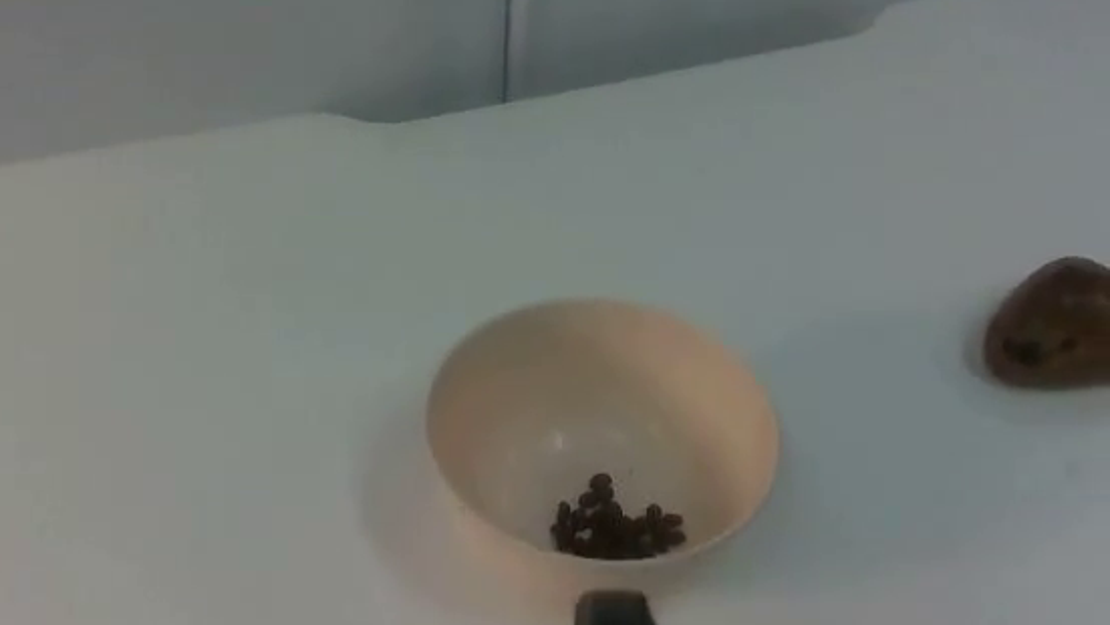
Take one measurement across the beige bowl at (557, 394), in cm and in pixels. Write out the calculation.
Actual size ≈ 14.1 cm
Edge pixels: (428, 435), (776, 435)
Apparent size = 776 - 428 = 348 px
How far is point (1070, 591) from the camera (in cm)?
52.6
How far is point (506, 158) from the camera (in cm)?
74.5
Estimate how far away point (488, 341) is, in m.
0.54
